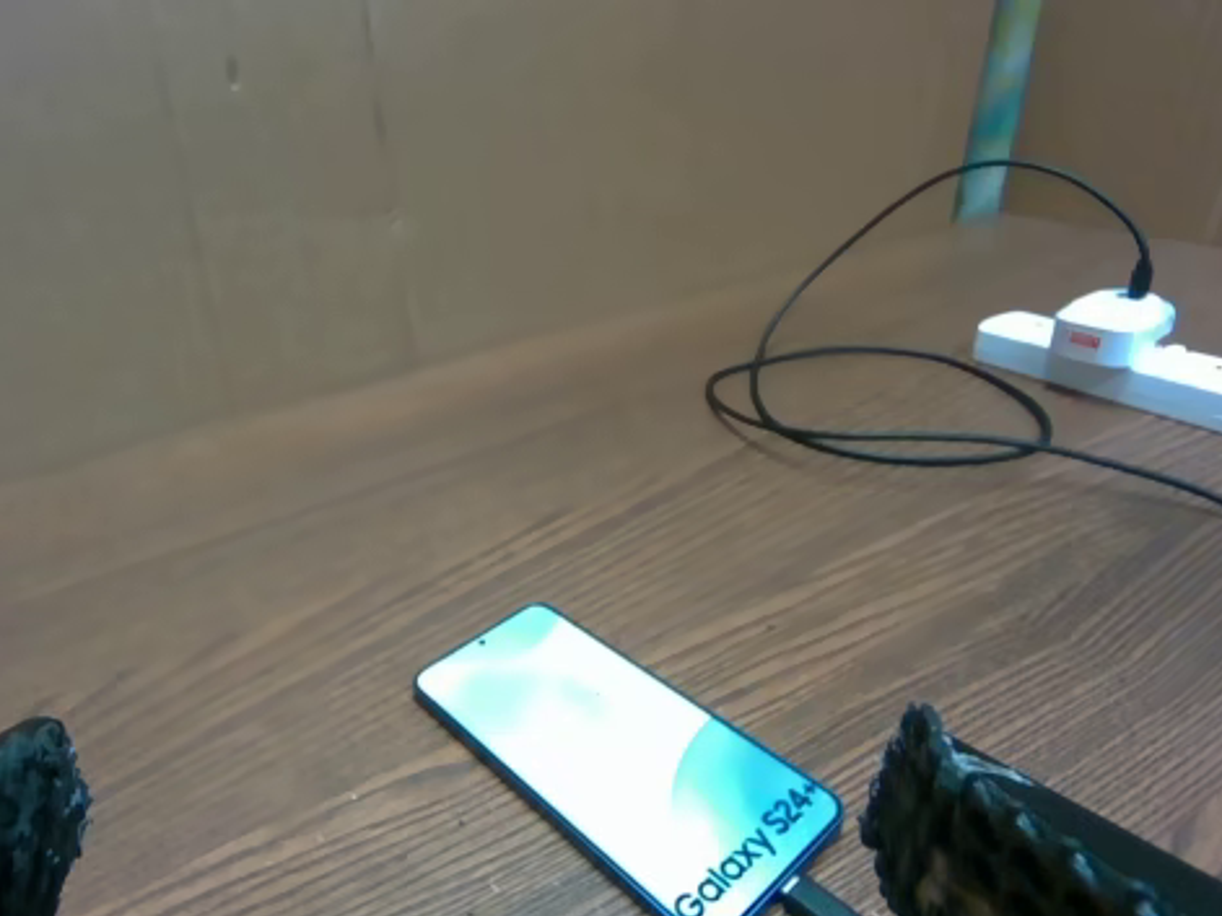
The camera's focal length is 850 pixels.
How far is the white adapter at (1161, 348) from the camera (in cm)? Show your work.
Physical span ~ 6.6 cm
Opposite edges: (1144, 407), (1174, 308)
Apparent span = sqrt((1174 - 1144)**2 + (407 - 308)**2) = 103 px
Distance = focal length * physical span / apparent span = 850 * 6.6 / 103 = 54.5 cm
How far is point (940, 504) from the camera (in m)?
0.447
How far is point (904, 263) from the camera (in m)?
0.813
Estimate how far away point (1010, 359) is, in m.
0.579
